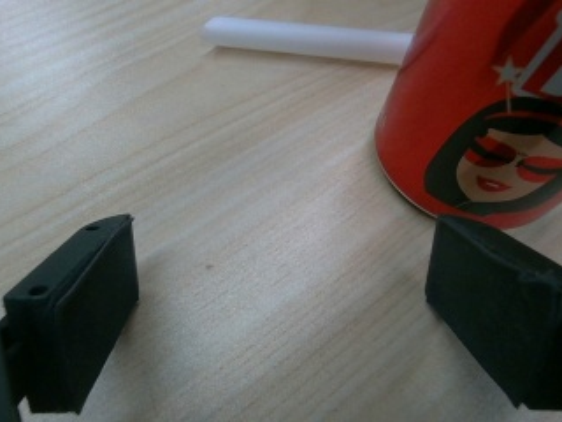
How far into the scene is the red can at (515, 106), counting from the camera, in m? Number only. 0.079
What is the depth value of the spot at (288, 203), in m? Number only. 0.118
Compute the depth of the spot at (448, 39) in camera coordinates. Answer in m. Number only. 0.081
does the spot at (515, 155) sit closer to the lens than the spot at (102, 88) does Yes
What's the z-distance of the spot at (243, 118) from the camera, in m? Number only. 0.133
